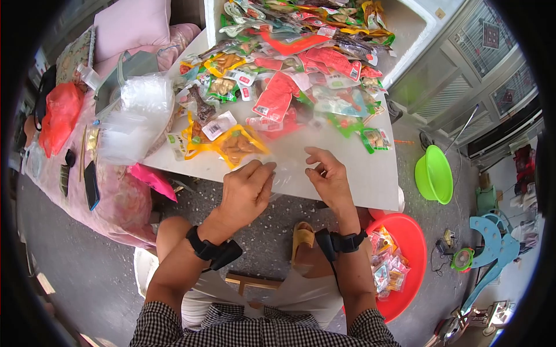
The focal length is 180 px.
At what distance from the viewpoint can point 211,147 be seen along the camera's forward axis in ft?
1.21

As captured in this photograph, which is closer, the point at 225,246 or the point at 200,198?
the point at 225,246

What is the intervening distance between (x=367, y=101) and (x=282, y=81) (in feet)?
0.83

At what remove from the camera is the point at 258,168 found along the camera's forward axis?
0.27m

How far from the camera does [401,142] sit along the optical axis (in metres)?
1.16

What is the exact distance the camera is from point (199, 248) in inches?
9.84

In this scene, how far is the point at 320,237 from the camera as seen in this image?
0.34 m

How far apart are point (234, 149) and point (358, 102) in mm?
341

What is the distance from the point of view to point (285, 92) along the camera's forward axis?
0.40 metres

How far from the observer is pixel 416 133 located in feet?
3.98

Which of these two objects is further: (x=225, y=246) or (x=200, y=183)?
(x=200, y=183)

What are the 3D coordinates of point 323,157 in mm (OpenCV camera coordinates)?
(82, -30, 321)

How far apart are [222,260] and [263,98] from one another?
1.195 feet

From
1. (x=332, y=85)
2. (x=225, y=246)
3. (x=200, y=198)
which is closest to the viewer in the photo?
(x=225, y=246)

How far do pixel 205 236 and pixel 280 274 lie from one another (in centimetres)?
64.6

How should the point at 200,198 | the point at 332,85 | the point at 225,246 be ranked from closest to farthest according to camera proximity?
the point at 225,246
the point at 332,85
the point at 200,198

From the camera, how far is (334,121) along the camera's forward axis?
429 millimetres

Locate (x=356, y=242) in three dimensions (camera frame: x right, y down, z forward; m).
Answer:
(0.147, 0.130, 0.293)

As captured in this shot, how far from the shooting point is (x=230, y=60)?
371 mm

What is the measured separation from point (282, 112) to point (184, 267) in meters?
0.39

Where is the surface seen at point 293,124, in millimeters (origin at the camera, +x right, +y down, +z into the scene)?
(35, -121, 425)

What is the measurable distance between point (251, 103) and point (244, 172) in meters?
0.26
